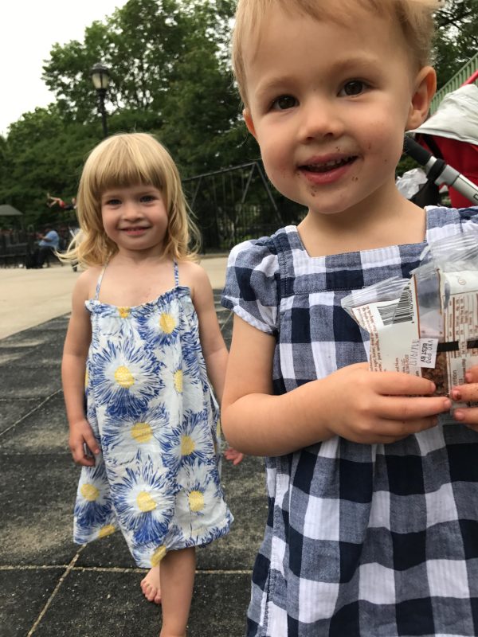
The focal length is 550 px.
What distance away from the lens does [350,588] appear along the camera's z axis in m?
0.96

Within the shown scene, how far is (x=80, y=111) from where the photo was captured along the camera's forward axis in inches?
1375

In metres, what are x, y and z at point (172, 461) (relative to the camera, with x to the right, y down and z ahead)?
(-0.22, 0.47, 1.81)

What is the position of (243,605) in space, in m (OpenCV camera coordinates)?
(0.01, 0.98, 1.87)

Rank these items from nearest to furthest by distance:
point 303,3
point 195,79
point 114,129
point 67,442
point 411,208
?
point 303,3 < point 411,208 < point 67,442 < point 195,79 < point 114,129

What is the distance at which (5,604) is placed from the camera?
195cm

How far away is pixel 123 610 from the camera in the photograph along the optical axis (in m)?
1.90

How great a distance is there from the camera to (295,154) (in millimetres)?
941

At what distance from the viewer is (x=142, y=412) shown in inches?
71.8

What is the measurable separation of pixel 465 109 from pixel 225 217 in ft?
45.7

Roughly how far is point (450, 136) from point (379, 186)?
2434 mm

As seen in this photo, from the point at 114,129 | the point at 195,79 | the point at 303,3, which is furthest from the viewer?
the point at 114,129

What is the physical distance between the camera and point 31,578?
2090mm

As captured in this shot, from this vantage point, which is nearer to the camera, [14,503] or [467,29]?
[14,503]

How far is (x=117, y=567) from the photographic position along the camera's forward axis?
2.12 m

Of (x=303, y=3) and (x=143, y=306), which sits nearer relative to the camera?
(x=303, y=3)

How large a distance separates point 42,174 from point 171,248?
3386 cm

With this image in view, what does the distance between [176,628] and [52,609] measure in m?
0.49

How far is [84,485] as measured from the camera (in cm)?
194

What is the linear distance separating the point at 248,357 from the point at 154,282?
95 cm

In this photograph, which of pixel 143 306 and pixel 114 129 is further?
pixel 114 129

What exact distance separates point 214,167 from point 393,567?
21389 mm

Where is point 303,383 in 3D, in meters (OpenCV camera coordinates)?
(0.12, 0.12, 1.03)
